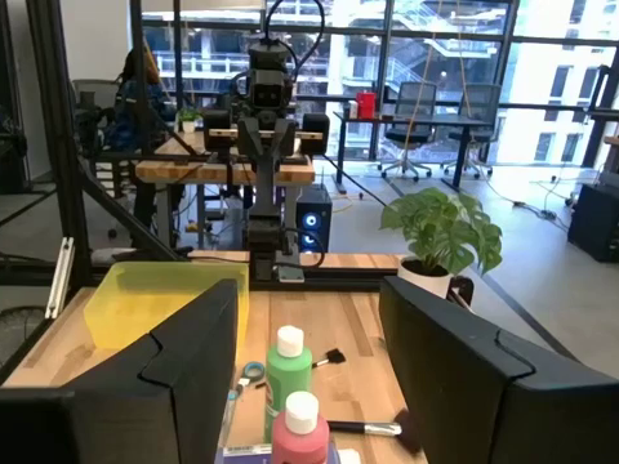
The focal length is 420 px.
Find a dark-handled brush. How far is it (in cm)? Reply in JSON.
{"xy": [334, 355], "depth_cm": 66.0}
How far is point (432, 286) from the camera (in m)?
0.759
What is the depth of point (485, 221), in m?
0.731
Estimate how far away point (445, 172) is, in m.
4.810
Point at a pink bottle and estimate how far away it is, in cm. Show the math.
Position in the image: (299, 425)
Edges: (274, 427), (328, 427)
Span in pixels = 328 - 274 = 54 px
Physical span: about 4.6 cm
Distance = focal length * physical span / span in pixels = 420 * 4.6 / 54 = 35.8 cm
